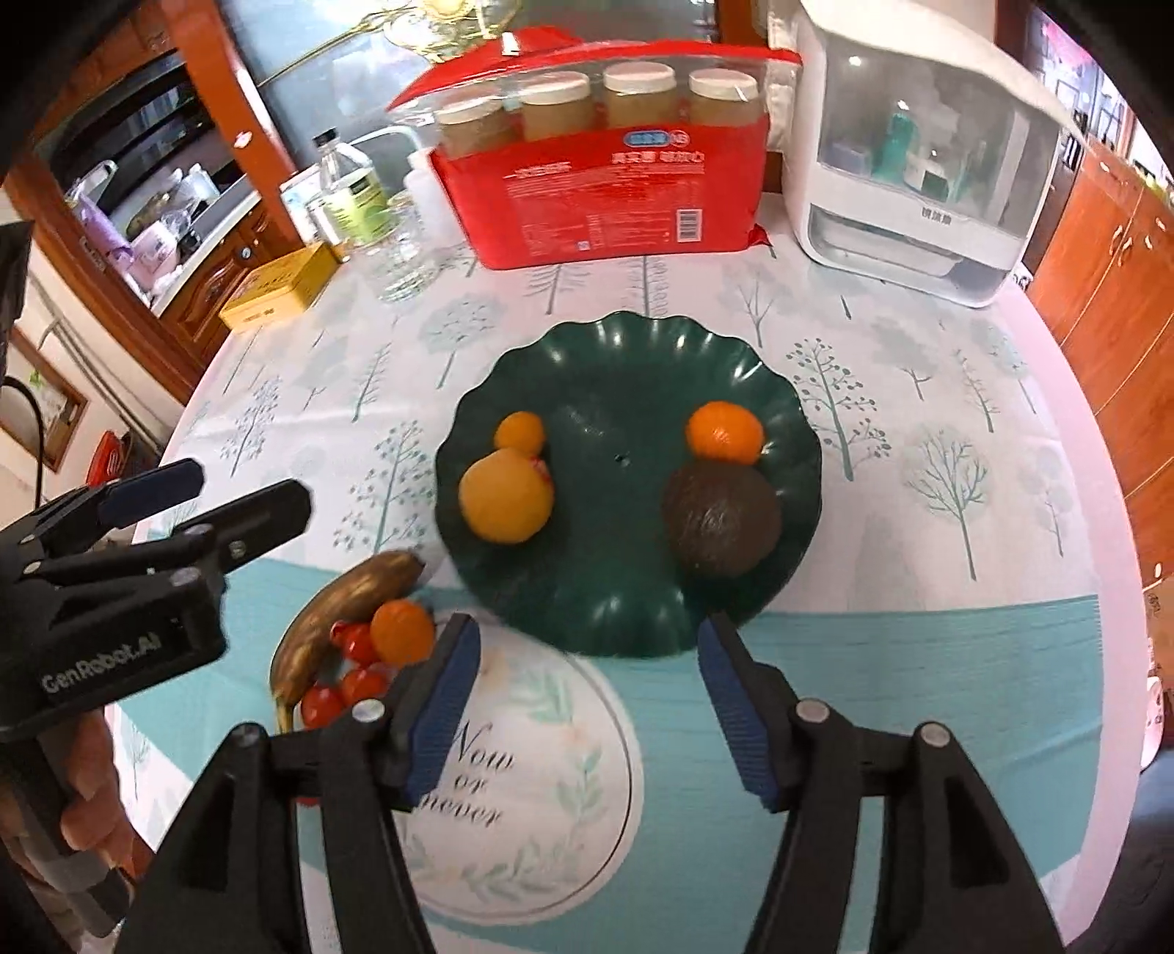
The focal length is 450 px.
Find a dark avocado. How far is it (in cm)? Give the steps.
Position in the image: (719, 508)
Endpoints: (662, 518), (781, 518)
Size in pixels = 781 - 662 = 119 px
Actual size: about 6.0 cm
Distance = focal length * actual size / size in pixels = 450 * 6.0 / 119 = 22.7 cm
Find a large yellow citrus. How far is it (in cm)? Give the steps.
Position in the image: (507, 492)
Endpoints: (464, 518), (549, 476)
Size in pixels = sqrt((549 - 464)^2 + (518 - 476)^2) = 95 px
Actual size: about 5.3 cm
Distance = focal length * actual size / size in pixels = 450 * 5.3 / 95 = 25.1 cm
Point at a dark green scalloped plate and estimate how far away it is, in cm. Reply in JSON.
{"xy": [596, 584], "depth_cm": 25.4}
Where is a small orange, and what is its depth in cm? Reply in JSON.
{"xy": [719, 432], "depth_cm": 24.2}
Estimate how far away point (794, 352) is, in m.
0.312
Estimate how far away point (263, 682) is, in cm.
25.8
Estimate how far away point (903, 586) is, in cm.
22.7
